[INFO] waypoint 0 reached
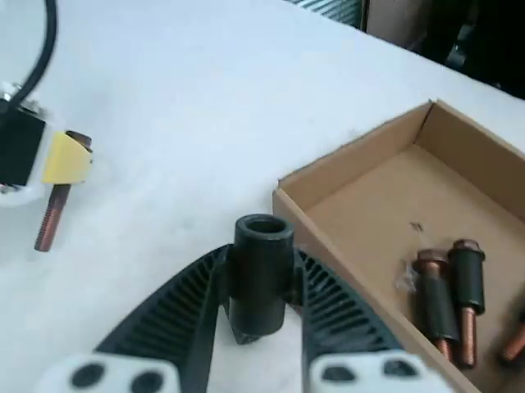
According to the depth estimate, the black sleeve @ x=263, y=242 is 0.113 meters from the camera.
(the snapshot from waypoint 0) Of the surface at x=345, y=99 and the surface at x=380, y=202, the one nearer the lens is the surface at x=380, y=202.
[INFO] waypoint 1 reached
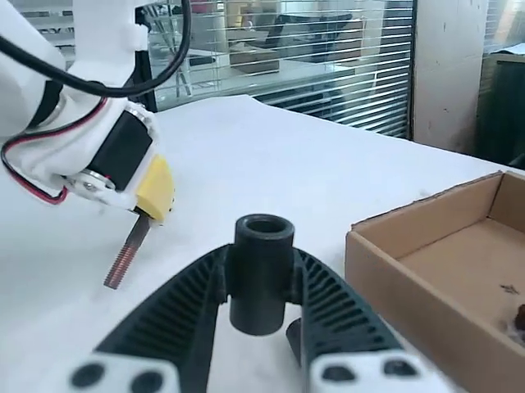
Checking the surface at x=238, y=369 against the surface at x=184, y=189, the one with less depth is the surface at x=238, y=369.
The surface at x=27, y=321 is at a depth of 0.208 meters.
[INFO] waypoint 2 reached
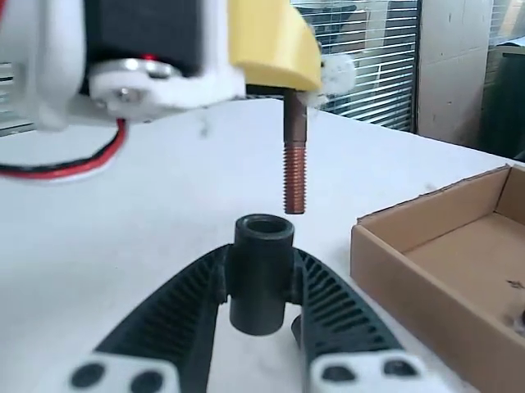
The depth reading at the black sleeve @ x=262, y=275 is 0.117 meters.
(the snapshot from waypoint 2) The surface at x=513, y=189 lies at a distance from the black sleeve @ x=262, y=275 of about 0.250 meters.
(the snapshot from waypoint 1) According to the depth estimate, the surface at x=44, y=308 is 0.216 meters from the camera.
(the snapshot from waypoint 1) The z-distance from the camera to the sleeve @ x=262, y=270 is 0.116 meters.
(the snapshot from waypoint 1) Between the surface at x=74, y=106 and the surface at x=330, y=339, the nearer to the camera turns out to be the surface at x=330, y=339.
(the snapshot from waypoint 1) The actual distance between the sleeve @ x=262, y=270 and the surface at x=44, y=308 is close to 0.169 meters.
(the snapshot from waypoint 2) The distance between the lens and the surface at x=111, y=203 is 0.311 meters.
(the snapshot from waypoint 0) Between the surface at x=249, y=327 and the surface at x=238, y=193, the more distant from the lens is the surface at x=238, y=193.
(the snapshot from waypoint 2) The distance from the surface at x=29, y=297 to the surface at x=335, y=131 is 0.353 meters.
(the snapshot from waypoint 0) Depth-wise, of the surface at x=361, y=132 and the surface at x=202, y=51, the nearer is the surface at x=361, y=132.
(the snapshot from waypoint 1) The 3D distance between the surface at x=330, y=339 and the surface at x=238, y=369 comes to 0.111 meters.
